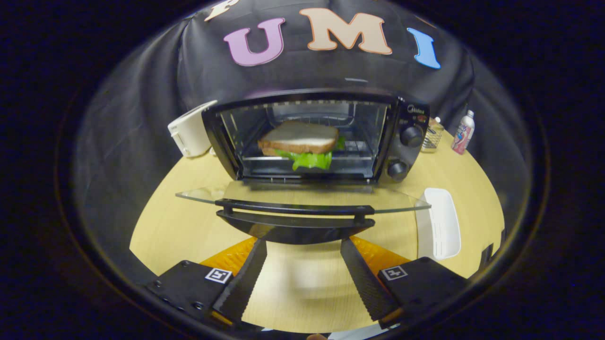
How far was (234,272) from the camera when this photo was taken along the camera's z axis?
7.1 centimetres

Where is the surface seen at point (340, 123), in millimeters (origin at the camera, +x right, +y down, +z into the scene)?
(91, -167, 393)

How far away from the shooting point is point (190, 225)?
0.25 metres

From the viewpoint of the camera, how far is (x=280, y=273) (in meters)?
0.19

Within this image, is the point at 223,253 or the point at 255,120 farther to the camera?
the point at 255,120

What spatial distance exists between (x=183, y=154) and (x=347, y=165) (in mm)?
522

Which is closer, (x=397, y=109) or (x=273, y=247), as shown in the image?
(x=397, y=109)

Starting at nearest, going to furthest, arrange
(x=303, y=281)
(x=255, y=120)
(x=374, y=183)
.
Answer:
1. (x=303, y=281)
2. (x=374, y=183)
3. (x=255, y=120)

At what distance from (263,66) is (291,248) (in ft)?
2.45

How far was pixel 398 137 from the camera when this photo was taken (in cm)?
17.9

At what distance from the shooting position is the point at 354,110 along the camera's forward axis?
367 mm

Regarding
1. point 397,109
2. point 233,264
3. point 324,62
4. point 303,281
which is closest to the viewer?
point 233,264

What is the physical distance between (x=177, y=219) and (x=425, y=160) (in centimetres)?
65.6

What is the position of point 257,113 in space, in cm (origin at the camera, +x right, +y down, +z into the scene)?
(-11.3, -16.7, 32.0)

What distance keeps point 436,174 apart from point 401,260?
1.143 feet

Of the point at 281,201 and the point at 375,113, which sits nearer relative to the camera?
the point at 375,113

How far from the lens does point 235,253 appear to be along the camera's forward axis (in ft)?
0.32

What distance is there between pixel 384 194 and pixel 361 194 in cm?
4.7

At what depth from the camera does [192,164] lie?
0.40 metres

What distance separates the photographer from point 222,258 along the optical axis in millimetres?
86

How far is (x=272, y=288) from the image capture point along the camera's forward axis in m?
0.17

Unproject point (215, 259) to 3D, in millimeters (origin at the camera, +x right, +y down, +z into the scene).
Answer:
(-66, 69, 83)

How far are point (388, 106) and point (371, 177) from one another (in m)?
0.14
